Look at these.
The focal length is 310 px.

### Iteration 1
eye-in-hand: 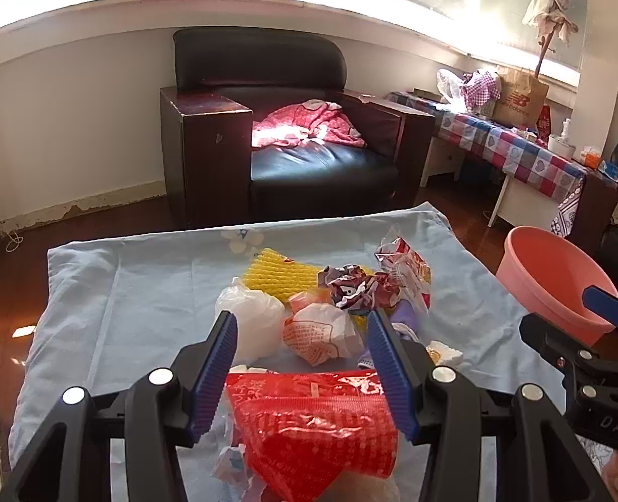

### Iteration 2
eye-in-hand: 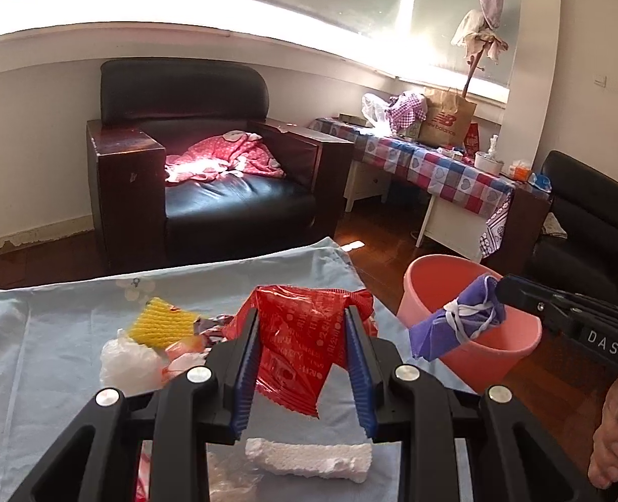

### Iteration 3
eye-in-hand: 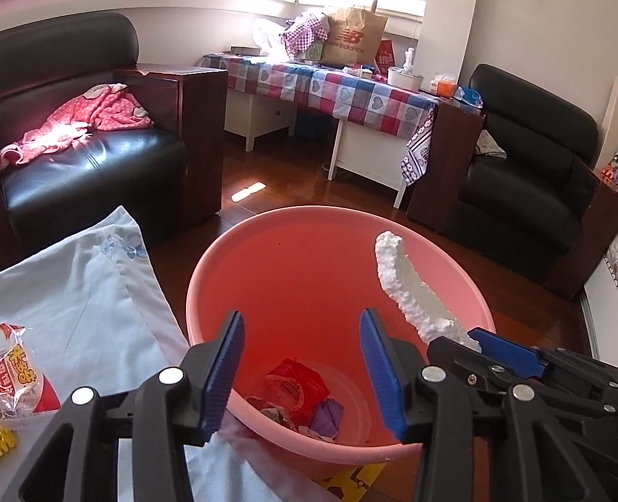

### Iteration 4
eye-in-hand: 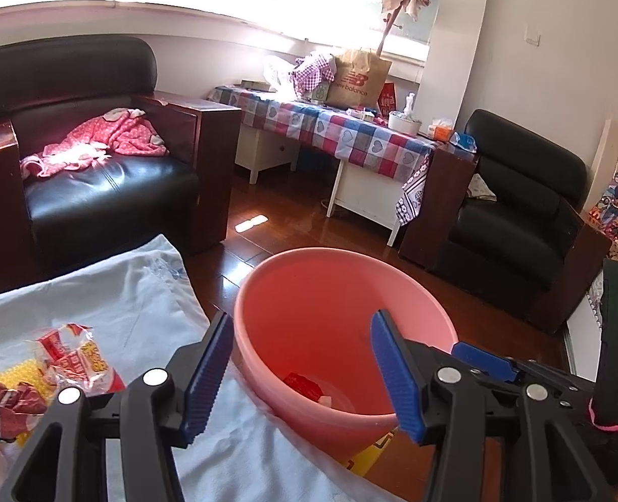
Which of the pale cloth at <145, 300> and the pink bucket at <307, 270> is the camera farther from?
The pink bucket.
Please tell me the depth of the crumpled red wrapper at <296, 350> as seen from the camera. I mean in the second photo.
119 millimetres.
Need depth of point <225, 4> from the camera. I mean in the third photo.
1328 millimetres.
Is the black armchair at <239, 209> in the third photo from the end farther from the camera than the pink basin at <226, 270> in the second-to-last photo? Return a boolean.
True
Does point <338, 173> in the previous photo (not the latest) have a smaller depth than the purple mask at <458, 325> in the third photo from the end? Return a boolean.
False
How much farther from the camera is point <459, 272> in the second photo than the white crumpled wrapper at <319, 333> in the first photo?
259 millimetres.
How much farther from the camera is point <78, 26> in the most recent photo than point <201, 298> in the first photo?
460 millimetres.
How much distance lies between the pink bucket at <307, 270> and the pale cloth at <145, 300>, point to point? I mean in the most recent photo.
188 millimetres.
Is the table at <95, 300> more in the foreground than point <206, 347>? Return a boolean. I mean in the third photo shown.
False
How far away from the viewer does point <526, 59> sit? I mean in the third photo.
1193 millimetres.
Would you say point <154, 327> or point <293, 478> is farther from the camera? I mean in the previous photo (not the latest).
Point <154, 327>.
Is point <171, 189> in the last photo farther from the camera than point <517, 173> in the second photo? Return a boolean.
False
